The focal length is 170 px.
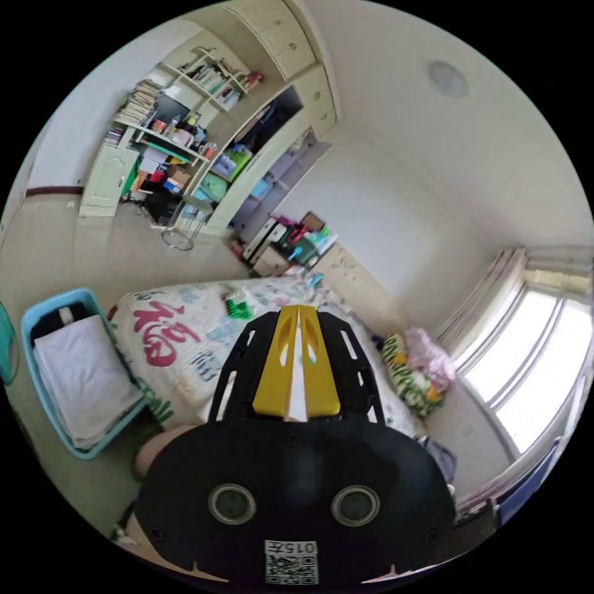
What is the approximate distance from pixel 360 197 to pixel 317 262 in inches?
58.31

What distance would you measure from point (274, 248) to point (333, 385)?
2.80 m

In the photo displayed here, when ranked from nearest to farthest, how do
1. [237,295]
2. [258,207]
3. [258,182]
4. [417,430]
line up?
[237,295]
[417,430]
[258,182]
[258,207]

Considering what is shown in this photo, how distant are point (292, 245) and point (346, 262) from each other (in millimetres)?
1003

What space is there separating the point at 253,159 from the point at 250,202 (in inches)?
40.95

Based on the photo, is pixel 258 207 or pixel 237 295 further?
pixel 258 207

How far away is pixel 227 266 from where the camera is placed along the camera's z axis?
253.9cm

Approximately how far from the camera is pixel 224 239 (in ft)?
10.70

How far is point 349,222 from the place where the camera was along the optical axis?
2.90m

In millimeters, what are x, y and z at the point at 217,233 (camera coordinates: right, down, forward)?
(-1610, -1375, 3074)

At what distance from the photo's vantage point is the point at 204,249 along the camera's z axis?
242.1cm

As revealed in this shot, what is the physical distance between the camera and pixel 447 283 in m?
2.51

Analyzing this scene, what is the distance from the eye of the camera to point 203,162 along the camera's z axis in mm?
1766

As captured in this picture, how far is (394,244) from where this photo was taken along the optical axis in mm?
2725

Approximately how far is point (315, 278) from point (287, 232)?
989mm

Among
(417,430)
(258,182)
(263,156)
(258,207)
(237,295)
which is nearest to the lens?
(237,295)

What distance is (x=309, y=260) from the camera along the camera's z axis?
116.74 inches

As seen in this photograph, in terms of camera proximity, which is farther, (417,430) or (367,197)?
(367,197)

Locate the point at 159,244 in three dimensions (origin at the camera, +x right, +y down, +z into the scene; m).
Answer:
(-1.777, -0.752, 1.727)

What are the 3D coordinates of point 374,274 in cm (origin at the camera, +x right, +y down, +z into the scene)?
(135.2, -50.9, 291.7)

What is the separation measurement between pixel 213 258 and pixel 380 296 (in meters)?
2.89

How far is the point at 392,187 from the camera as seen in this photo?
8.331ft
